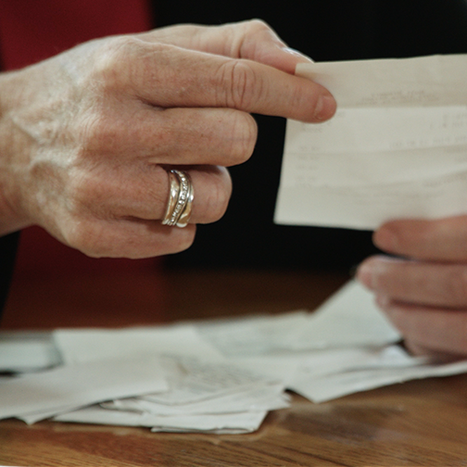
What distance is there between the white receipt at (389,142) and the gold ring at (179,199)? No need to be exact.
Around 4 inches.
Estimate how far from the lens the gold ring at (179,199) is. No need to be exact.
Around 12 inches.
